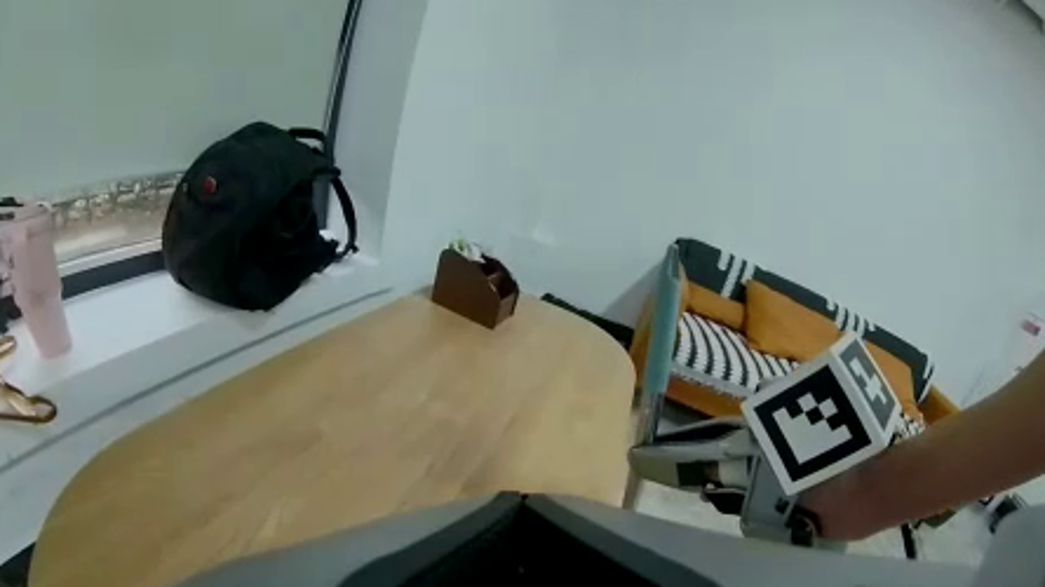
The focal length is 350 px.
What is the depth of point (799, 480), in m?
0.16
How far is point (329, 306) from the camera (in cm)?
88.6
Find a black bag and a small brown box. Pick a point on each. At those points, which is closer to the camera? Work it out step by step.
Black bag: at (240, 238), depth ≈ 52.9 cm
Small brown box: at (480, 292), depth ≈ 68.9 cm
Compare the depths: 52.9 < 68.9
Closer to the camera: black bag
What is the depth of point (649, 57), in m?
1.36
